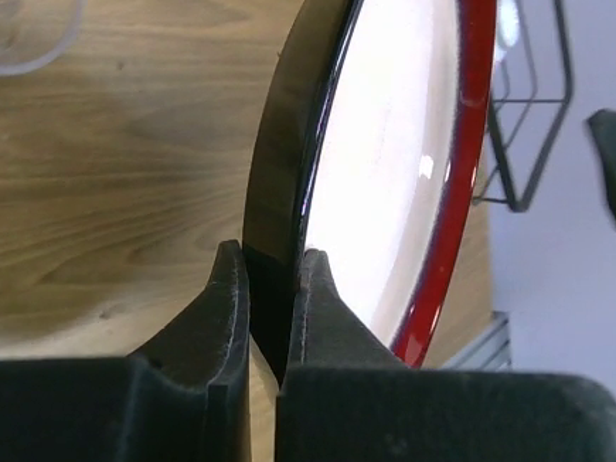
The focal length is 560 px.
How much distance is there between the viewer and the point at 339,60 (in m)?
0.106

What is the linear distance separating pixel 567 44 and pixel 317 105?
0.667 metres

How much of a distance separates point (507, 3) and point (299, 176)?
68.8 cm

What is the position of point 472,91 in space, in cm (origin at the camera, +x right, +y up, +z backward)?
(7.8, 6.6, -25.9)

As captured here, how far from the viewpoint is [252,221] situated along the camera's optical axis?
117 mm

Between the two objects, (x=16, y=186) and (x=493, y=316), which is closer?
(x=16, y=186)

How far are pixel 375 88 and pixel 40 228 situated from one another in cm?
15.9

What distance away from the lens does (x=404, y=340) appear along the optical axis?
0.847 feet

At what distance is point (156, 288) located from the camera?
0.296 metres

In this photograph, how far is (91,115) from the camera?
10.26 inches

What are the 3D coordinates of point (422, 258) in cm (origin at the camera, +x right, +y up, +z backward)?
(5.6, -1.3, -27.1)

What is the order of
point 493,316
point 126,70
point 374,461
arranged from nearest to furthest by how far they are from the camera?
point 374,461
point 126,70
point 493,316

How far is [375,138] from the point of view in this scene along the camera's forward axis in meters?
0.203

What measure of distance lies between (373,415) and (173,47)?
299 millimetres

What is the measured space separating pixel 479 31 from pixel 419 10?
0.050m

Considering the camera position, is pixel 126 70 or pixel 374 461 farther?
pixel 126 70

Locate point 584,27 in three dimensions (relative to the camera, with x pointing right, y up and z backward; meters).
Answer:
(0.331, 0.244, -0.646)

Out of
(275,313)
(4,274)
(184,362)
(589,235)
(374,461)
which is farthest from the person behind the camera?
(589,235)

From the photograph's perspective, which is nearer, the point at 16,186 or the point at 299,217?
the point at 299,217

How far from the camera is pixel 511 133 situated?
2.327 ft

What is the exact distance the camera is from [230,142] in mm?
336

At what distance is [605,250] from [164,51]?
586 mm

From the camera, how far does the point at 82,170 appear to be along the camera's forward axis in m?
0.259
